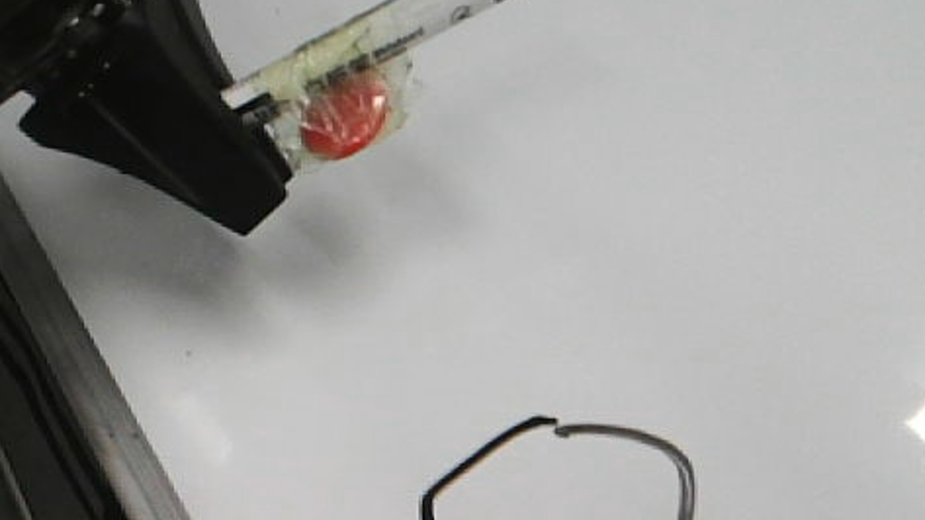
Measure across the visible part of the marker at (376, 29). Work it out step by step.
True span: about 1.5 cm
Endpoints: (367, 12), (392, 58)
Span in pixels = sqrt((392 - 367)^2 + (58 - 12)^2) = 52 px
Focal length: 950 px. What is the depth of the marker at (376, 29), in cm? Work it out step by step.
Depth = focal length * true span / span in pixels = 950 * 1.5 / 52 = 27.4 cm
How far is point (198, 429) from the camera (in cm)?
35.6
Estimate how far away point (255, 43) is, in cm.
40.7
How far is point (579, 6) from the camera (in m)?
0.37
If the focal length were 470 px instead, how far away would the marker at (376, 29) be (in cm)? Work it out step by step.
Depth = focal length * true span / span in pixels = 470 * 1.5 / 52 = 13.6 cm
